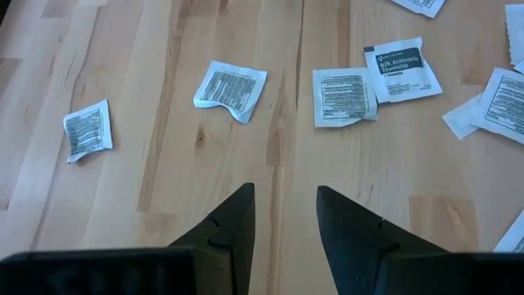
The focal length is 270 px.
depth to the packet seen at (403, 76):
21.9 centimeters.
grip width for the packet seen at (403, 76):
4.8 centimeters.
